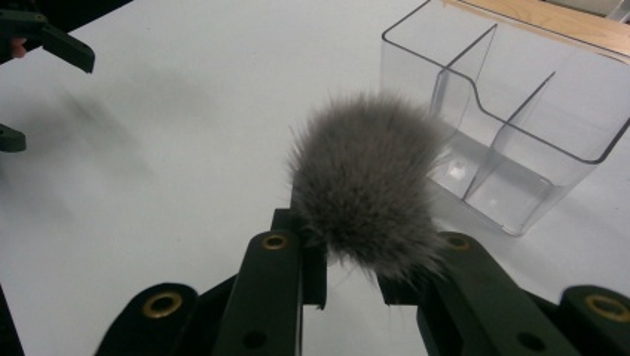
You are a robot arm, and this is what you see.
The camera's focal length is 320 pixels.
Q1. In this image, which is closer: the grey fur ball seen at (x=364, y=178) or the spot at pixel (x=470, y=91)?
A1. The grey fur ball seen at (x=364, y=178)

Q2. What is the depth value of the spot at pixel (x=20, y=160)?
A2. 31.6 cm

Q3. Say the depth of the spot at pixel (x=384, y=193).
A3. 7.2 cm

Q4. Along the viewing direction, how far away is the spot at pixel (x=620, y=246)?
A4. 20.7 cm

